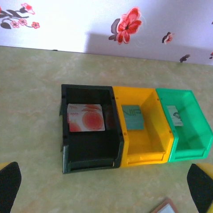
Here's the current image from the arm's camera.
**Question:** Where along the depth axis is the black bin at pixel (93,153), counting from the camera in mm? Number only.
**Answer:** 396

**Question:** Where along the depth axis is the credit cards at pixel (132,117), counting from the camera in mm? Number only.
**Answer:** 470

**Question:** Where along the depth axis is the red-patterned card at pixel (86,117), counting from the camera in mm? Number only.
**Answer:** 429

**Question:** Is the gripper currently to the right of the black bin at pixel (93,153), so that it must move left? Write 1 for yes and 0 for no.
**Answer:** 1

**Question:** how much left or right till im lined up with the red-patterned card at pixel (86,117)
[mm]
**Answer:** left 45

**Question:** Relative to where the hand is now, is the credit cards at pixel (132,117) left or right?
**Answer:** right

